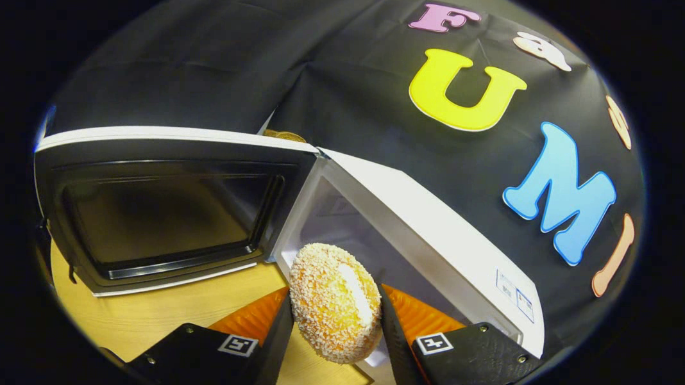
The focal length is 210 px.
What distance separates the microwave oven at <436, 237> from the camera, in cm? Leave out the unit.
17.1
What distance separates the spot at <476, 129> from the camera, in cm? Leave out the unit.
43.6
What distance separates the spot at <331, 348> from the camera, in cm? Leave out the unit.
8.3
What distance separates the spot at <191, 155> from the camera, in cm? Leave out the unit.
13.0
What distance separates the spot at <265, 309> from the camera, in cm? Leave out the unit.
9.4
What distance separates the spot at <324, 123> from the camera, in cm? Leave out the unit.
72.1
